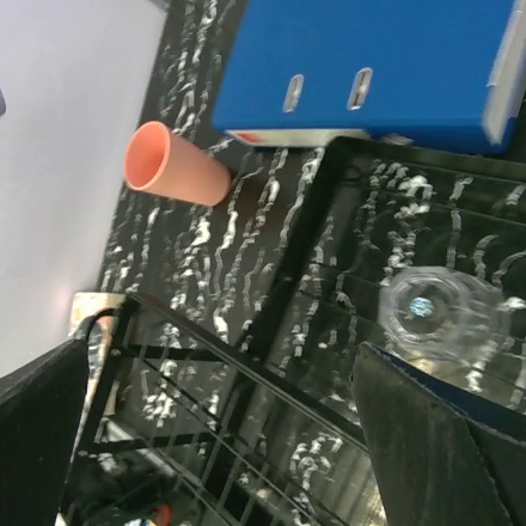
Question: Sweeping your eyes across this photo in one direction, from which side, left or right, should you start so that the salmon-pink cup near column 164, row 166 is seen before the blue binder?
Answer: left

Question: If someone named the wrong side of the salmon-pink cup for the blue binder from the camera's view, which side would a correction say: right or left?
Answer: right

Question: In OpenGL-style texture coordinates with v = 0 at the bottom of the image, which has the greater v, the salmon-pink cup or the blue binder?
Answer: the blue binder

